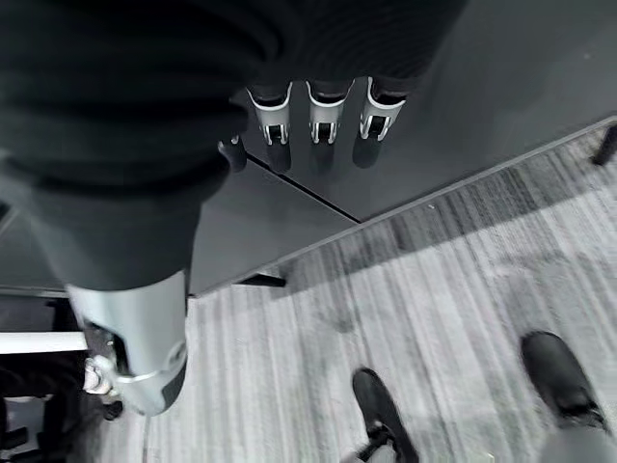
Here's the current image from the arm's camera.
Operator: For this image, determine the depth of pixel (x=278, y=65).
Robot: approximately 6.8 centimetres
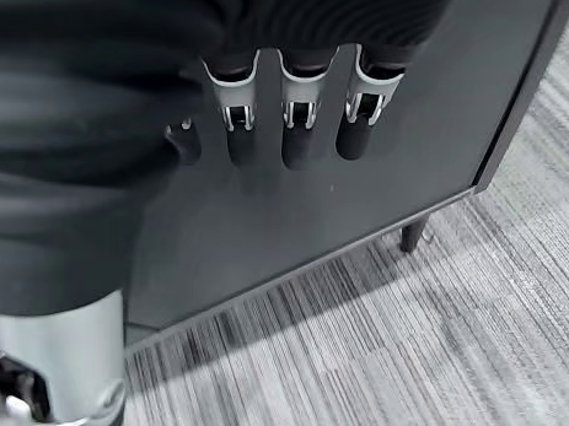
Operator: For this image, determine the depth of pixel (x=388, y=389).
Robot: approximately 58.3 centimetres
